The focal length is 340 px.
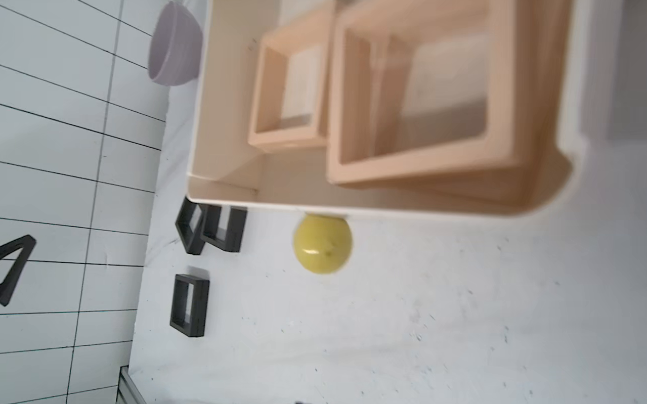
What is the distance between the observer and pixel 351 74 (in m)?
0.159

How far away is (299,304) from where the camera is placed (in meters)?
0.311

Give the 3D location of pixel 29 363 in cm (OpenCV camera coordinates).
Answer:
(-49.5, 25.3, 51.0)

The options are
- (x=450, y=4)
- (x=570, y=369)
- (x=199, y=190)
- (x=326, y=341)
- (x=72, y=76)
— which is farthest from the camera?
(x=72, y=76)

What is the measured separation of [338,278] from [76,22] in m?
0.609

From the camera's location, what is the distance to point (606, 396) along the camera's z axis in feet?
0.534

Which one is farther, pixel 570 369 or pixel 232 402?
pixel 232 402

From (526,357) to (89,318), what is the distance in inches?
26.38

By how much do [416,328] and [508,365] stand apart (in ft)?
0.184

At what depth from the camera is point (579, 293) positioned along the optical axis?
177 mm

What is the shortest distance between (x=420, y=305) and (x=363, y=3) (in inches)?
6.71

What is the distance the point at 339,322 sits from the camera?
275mm

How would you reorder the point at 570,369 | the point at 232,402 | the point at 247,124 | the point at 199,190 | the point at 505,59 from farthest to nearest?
the point at 232,402 > the point at 247,124 > the point at 199,190 > the point at 570,369 > the point at 505,59

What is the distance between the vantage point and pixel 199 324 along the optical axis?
415mm

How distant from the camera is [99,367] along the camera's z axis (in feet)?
1.915

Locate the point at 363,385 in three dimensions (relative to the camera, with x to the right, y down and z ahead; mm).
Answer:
(29, 129, 249)

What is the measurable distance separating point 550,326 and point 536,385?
3.0cm

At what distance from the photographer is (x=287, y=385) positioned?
0.996ft

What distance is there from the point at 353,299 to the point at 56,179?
55.3 centimetres

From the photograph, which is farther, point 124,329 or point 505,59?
point 124,329

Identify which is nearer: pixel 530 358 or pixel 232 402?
pixel 530 358

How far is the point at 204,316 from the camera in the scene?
42.2 centimetres

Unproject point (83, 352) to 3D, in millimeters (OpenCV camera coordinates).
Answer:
(-439, 257, 565)
